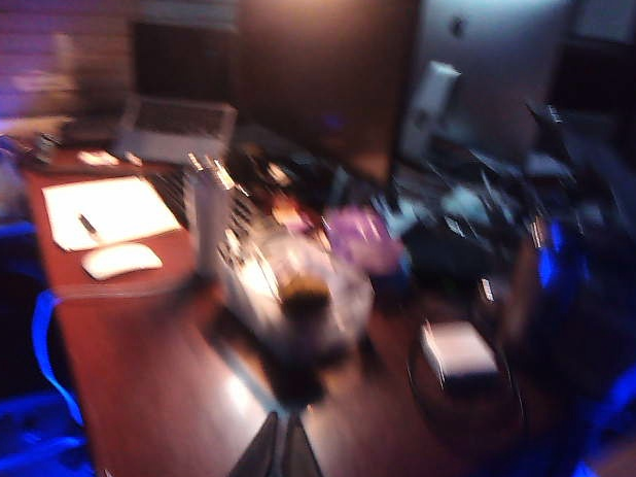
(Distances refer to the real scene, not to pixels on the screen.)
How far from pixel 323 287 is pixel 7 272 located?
2.591 feet

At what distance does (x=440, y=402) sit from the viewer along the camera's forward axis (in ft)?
1.944

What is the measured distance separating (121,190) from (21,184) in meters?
0.248

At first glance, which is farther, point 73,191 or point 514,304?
point 73,191

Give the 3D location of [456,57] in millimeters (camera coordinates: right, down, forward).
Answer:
(393, -514, 1325)

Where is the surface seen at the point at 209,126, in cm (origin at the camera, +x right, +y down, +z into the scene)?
(-30.5, -31.6, 132.5)

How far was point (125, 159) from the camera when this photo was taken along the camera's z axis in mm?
1294

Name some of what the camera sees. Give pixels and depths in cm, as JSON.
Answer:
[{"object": "mouse", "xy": [120, 260], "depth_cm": 85.5}, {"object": "box", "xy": [337, 302], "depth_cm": 64.7}, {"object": "kiwi", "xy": [303, 291], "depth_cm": 60.5}]

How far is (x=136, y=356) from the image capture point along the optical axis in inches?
25.13

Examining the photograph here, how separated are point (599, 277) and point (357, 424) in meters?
0.634

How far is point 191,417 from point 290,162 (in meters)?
0.802

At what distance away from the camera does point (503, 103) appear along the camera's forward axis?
125.2 centimetres

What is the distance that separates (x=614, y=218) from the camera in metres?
0.782

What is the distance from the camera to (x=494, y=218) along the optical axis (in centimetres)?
107.6

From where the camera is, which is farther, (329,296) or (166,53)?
(166,53)

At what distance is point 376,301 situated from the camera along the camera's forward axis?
789mm

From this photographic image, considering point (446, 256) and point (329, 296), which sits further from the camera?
point (446, 256)

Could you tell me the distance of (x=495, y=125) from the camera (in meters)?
1.291
